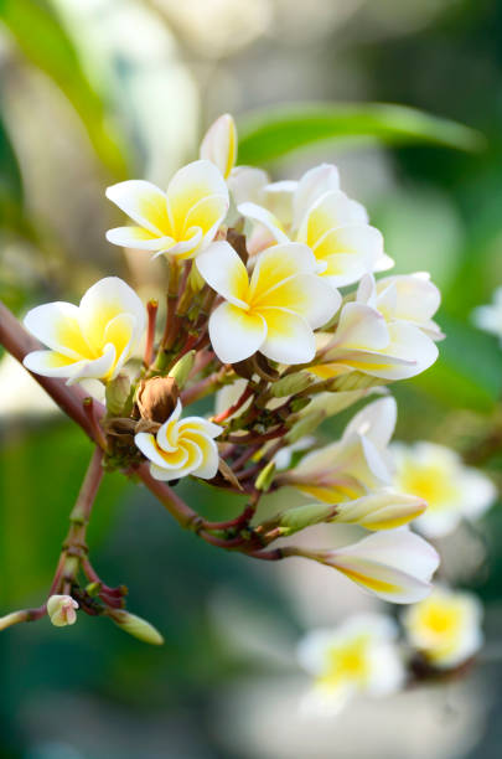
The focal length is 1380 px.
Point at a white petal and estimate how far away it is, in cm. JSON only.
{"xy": [224, 272], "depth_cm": 56.8}
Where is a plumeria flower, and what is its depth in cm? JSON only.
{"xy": [320, 225], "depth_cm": 60.8}
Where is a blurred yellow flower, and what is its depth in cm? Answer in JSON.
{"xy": [445, 626], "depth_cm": 114.4}
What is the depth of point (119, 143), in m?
1.23
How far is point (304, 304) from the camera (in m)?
0.57
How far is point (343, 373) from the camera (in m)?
0.60
